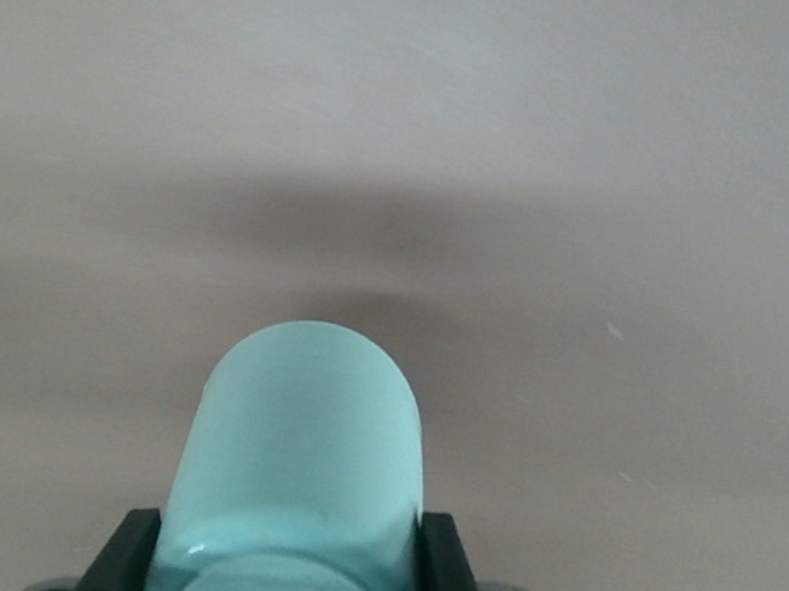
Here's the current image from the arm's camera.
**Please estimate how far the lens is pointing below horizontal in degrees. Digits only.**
76

